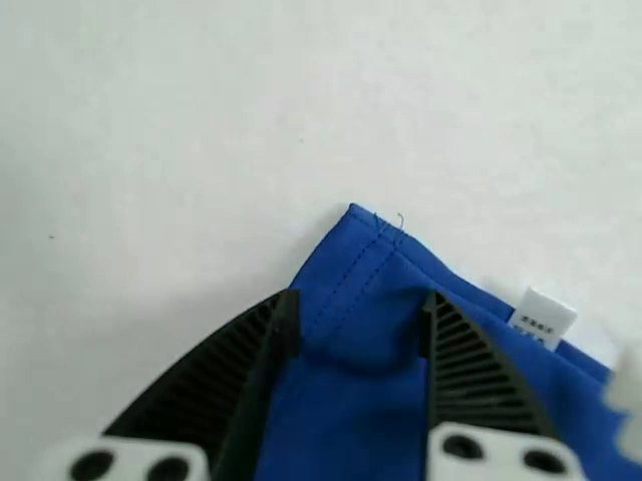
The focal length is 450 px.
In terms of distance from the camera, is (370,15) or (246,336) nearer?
(246,336)

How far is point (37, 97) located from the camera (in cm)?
15.3

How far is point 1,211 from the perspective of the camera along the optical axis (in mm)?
148

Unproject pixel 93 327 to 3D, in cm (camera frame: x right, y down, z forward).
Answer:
(-7.1, 2.7, 14.2)

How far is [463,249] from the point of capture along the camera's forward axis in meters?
0.141

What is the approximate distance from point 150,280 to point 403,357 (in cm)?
8.2

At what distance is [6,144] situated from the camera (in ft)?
0.497

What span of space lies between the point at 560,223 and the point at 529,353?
0.041 metres

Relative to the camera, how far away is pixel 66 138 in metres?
0.151

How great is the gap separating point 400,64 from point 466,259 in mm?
67

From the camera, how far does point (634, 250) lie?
5.49 inches

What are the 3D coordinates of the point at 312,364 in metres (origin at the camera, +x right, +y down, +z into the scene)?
(-0.003, 0.037, 0.136)

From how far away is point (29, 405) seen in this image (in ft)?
0.459

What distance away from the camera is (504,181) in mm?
144

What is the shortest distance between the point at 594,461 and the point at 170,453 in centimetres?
12.1

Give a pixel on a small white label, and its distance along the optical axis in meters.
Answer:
(542, 318), 0.138 meters

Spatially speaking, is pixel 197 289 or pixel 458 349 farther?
pixel 197 289

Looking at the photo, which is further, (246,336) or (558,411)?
(558,411)
